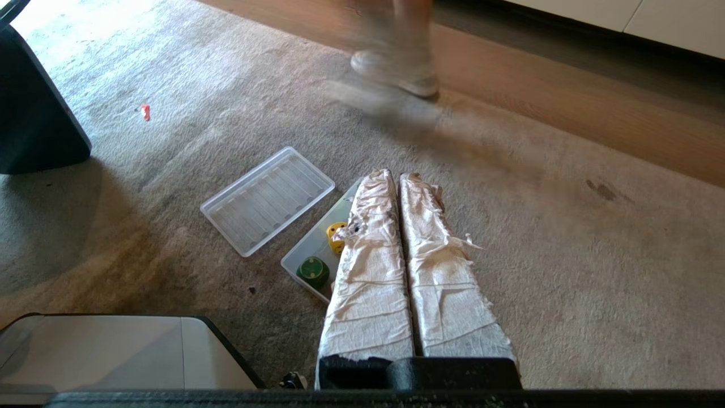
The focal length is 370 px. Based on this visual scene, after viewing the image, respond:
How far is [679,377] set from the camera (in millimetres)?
660

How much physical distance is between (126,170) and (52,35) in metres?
0.733

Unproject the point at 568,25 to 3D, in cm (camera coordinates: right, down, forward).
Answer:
(71.7, -62.8, 125.0)

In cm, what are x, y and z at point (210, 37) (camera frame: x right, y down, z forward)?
(-51.7, -57.6, 123.5)

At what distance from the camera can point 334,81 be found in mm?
1109

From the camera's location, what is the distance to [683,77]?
112.5 centimetres

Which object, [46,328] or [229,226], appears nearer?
[46,328]

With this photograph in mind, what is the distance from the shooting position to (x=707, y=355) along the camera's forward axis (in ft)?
2.233

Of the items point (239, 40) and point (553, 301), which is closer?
point (553, 301)

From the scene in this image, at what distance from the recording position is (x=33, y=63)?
0.697 metres

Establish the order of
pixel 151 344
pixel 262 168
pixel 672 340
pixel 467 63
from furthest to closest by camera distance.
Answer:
pixel 467 63
pixel 262 168
pixel 672 340
pixel 151 344

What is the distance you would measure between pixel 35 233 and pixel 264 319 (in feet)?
1.883

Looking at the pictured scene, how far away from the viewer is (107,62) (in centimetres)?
115.2

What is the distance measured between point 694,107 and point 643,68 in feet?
0.642

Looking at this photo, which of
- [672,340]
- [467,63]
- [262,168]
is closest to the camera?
[672,340]

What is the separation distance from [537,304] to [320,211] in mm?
503

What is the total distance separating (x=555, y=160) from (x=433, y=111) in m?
0.353

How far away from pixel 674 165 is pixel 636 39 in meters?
0.491

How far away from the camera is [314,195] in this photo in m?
0.874

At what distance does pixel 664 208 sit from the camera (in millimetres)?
867

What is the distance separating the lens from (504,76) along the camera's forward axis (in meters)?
1.135

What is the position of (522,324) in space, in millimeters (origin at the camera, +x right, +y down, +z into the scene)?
(314, 232, 710)

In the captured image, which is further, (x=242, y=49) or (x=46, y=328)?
(x=242, y=49)
